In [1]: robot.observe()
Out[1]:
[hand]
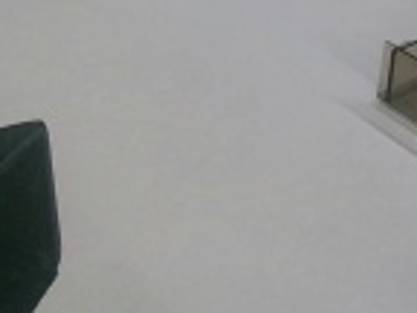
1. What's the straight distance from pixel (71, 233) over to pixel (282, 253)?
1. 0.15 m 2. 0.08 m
2
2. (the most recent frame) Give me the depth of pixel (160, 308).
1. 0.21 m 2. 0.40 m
1
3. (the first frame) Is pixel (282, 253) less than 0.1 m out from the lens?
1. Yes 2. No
2
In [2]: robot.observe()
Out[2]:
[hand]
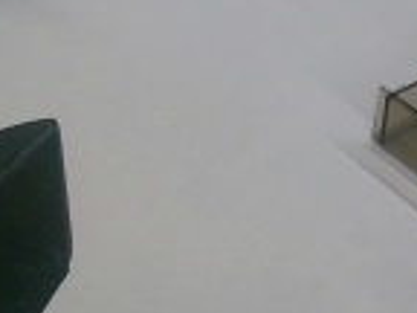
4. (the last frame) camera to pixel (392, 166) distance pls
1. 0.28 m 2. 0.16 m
1
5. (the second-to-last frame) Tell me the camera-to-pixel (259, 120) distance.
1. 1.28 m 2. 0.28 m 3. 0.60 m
2
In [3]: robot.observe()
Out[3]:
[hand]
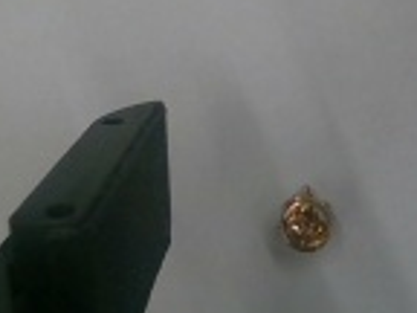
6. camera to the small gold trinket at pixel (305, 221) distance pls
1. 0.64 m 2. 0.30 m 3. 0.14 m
3
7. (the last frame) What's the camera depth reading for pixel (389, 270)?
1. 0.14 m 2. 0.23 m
1
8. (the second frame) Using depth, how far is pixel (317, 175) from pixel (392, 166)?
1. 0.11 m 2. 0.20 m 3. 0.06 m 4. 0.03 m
4
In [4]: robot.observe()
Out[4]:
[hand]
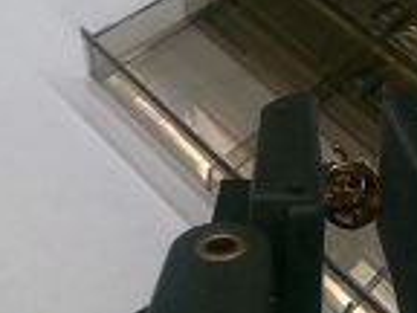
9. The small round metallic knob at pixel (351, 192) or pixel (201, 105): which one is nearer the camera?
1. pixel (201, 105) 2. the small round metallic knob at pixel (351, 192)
2
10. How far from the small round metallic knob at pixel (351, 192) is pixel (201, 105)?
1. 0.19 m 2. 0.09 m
1
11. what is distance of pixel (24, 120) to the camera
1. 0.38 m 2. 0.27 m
2
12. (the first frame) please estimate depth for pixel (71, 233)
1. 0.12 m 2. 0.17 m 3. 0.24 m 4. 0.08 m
3
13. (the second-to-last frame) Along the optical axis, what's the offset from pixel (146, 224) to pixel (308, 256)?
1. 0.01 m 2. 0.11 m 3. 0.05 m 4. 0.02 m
3
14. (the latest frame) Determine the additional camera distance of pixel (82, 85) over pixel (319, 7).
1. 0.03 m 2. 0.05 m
2
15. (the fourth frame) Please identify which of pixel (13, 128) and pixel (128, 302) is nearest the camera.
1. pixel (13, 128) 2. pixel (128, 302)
2
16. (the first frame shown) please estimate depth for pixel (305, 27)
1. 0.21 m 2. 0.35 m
2
